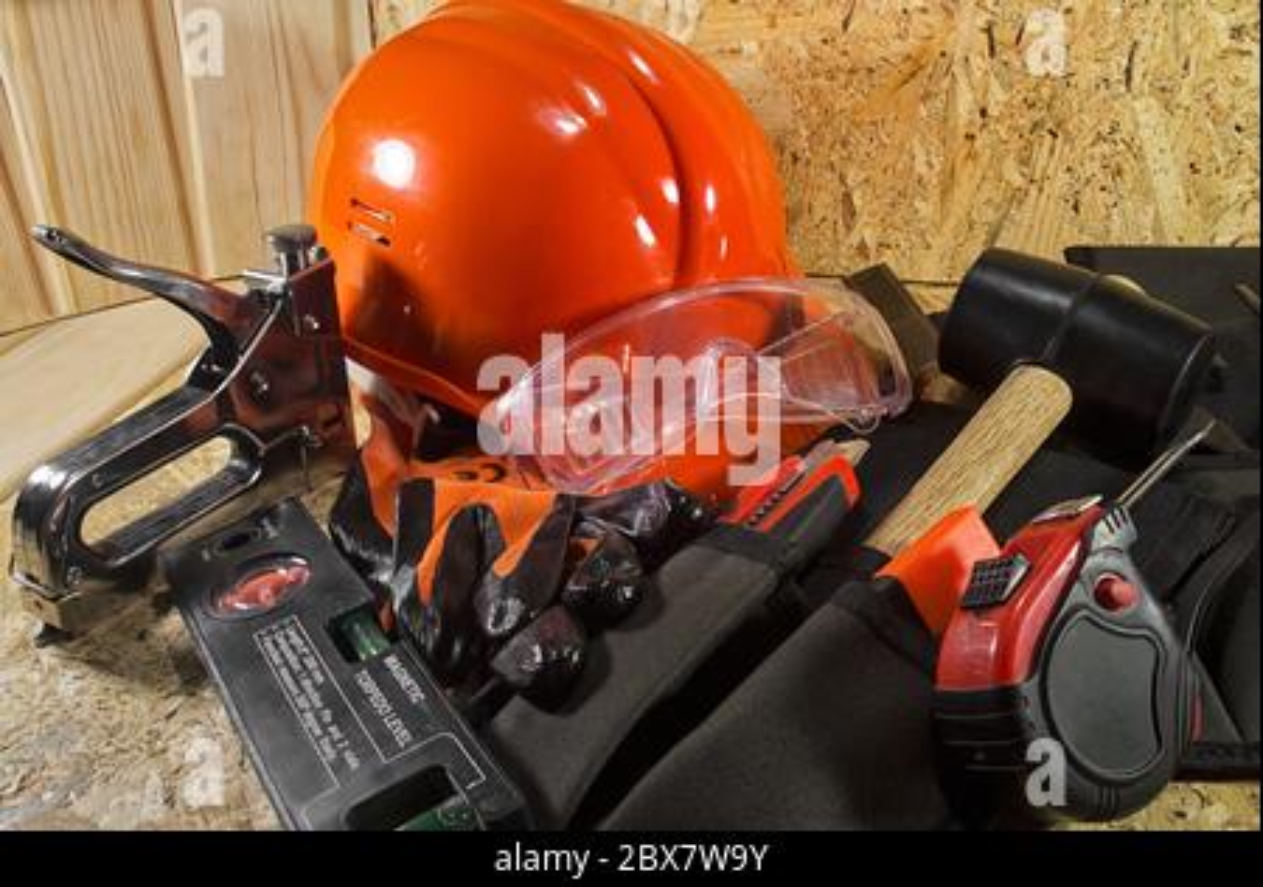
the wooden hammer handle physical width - 3 centimeters
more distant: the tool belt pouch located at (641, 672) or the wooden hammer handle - The wooden hammer handle
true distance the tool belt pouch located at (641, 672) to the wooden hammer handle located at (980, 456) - 22 centimeters
